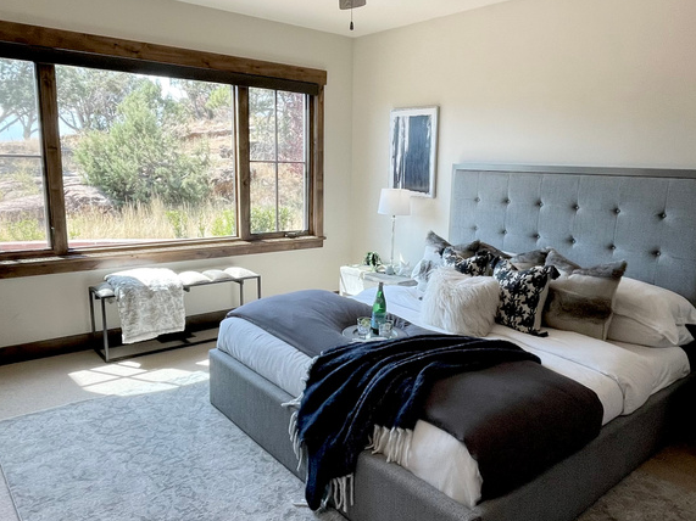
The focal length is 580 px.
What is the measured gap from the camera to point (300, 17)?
5.04 metres

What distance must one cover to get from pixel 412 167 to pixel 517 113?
1.15m

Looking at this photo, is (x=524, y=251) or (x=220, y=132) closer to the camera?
(x=524, y=251)

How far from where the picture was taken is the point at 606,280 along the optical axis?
3.15 metres

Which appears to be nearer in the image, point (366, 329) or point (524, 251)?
point (366, 329)

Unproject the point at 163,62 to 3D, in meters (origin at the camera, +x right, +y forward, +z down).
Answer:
(-1.41, 4.67, -1.51)

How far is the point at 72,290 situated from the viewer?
453cm

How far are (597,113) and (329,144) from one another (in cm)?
271

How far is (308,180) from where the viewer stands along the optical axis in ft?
18.9

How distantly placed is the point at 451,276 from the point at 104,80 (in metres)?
3.04

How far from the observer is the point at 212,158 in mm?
5196

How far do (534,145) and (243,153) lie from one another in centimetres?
253

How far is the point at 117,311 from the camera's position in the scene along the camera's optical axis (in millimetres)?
4755

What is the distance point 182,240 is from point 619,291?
11.7ft

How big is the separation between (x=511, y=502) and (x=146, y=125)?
404 centimetres

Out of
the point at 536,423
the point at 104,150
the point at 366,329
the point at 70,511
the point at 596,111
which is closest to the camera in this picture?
the point at 536,423

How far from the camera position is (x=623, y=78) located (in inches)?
143

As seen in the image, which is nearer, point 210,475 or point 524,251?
point 210,475

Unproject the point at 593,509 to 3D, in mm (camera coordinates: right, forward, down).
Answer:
(1115, 2502, 1135)

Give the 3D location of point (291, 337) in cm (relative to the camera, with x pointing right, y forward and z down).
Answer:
(-29, 300, 41)

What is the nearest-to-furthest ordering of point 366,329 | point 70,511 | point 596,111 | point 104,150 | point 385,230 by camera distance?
point 70,511
point 366,329
point 596,111
point 104,150
point 385,230

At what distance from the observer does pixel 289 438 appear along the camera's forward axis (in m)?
2.74

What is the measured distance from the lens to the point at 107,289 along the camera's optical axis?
438cm
